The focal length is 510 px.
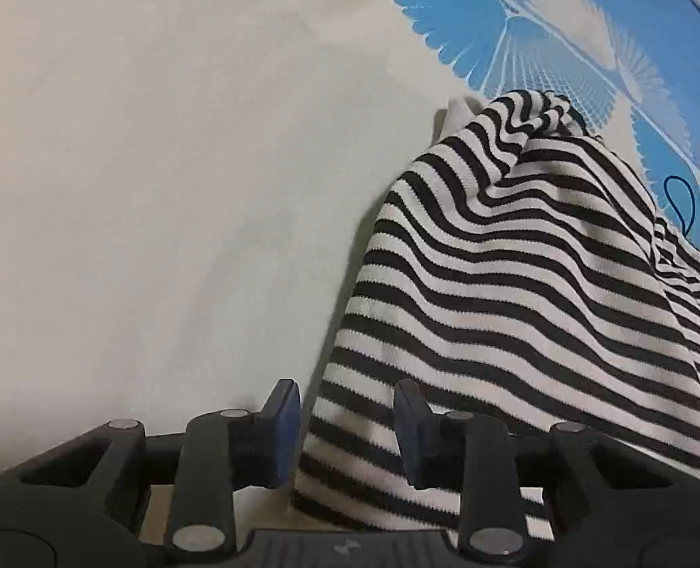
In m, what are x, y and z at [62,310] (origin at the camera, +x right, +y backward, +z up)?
(-0.118, -0.184, -0.012)

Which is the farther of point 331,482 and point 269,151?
point 269,151

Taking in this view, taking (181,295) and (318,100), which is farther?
(318,100)

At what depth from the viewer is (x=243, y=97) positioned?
0.808 ft

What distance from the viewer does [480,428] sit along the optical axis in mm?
99

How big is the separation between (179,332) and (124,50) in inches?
5.99

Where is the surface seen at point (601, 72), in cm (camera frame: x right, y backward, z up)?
(25.6, -43.4, 21.4)

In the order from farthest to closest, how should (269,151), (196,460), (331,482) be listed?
(269,151) → (331,482) → (196,460)

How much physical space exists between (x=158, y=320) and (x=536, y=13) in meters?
0.432

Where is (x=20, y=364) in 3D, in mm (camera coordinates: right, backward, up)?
(-133, -171, -33)

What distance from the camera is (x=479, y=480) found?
0.077 meters

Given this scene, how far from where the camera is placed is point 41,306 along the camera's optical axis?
18.0 cm

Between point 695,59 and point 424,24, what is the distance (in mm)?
611

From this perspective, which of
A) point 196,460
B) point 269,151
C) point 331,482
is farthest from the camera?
point 269,151

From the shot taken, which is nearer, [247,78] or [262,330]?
[262,330]

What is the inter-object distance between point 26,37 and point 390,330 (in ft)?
0.787

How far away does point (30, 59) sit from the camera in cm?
20.3

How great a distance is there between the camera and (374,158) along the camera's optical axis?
0.268 m

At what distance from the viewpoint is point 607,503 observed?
0.064 meters

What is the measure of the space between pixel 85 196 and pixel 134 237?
31 millimetres

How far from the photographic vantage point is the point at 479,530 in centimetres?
6.3

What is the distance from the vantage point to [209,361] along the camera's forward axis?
204 mm

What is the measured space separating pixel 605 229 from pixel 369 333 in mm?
144
